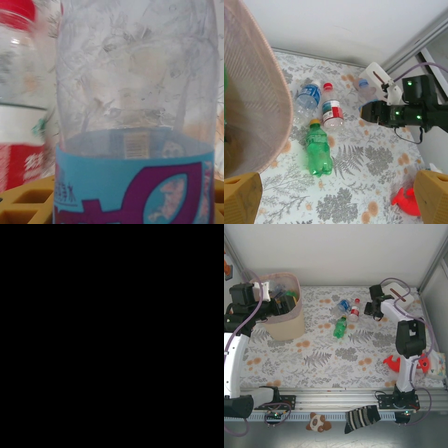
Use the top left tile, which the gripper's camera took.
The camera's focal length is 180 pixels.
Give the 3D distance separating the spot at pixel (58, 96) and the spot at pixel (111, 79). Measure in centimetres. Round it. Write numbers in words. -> five centimetres
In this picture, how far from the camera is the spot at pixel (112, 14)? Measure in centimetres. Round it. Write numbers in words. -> sixteen centimetres
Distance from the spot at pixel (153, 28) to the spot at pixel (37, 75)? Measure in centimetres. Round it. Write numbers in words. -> twelve centimetres
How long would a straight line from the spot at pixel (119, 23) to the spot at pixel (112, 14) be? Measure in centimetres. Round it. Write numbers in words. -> one centimetre
